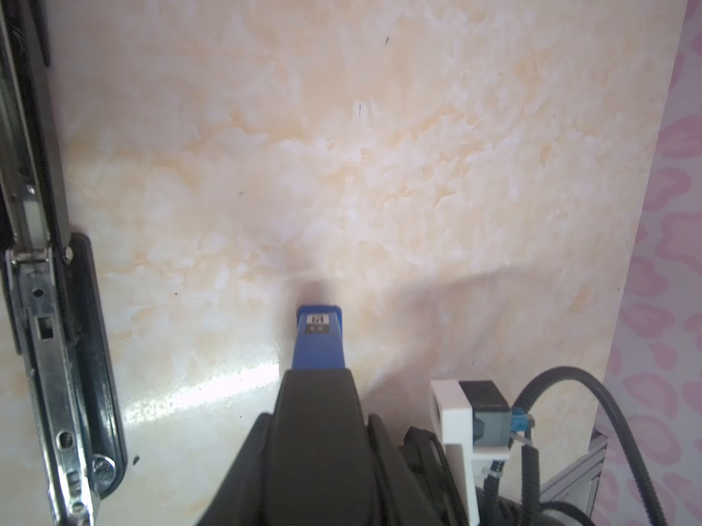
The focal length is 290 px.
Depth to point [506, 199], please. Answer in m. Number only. 0.311
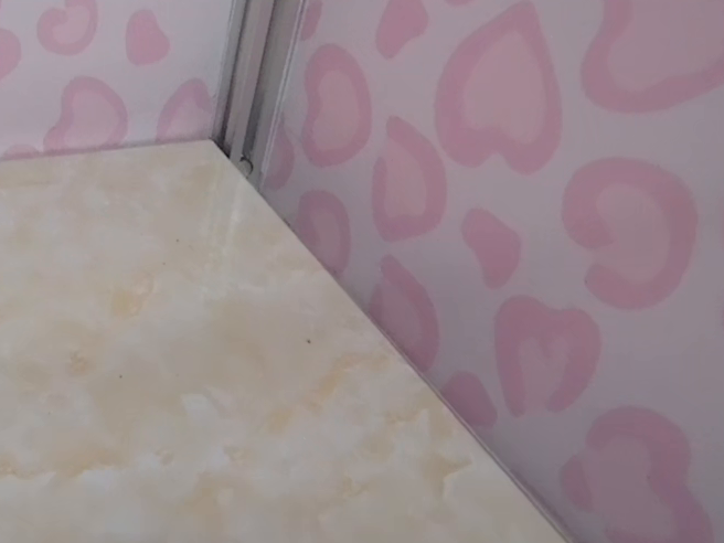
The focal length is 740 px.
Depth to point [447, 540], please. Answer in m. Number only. 0.307
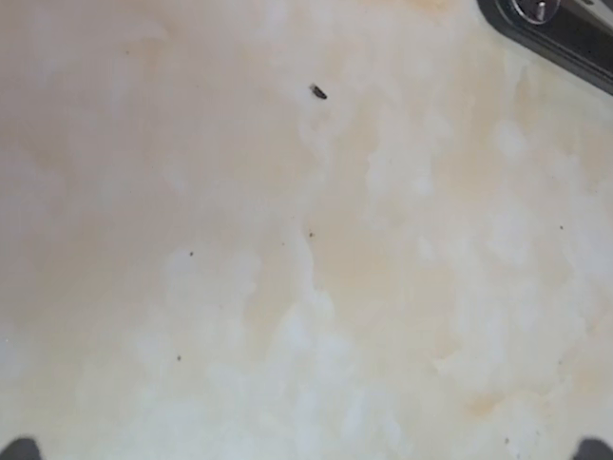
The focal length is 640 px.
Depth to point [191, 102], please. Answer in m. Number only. 0.162
